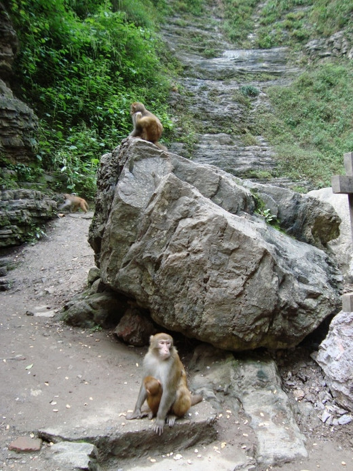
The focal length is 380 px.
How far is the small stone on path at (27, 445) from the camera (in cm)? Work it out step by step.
Endpoints: (9, 444), (42, 444)
Physical span ≈ 27.6 cm
Apparent span = 42 - 9 = 33 px
Depth = focal length * physical span / apparent span = 380 * 27.6 / 33 = 317.8 cm
